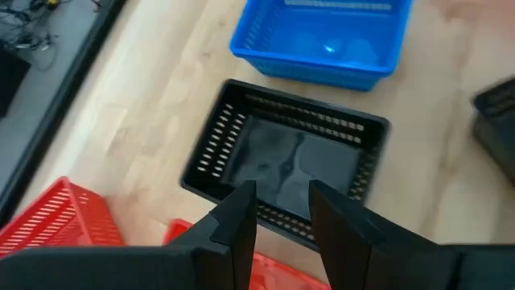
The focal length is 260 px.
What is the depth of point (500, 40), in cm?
24.4
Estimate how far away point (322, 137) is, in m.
0.269
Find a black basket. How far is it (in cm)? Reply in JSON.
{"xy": [282, 139], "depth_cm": 28.2}
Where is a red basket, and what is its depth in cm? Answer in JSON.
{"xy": [67, 220], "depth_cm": 33.6}
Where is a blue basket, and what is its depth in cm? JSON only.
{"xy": [320, 41], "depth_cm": 29.7}
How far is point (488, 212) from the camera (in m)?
0.213
